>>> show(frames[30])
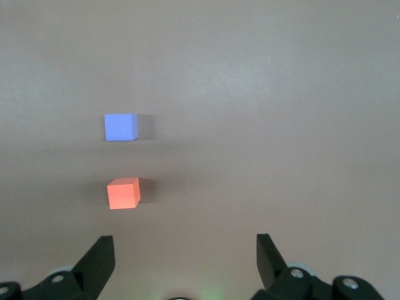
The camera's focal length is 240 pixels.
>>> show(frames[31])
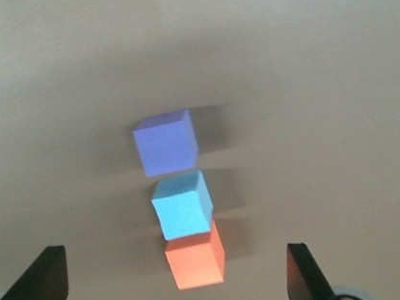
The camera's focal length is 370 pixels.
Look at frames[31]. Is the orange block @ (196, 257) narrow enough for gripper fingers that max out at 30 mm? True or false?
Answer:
false
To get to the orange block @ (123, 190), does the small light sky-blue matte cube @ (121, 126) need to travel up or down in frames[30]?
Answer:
down
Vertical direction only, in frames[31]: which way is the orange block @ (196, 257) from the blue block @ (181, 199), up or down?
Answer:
down
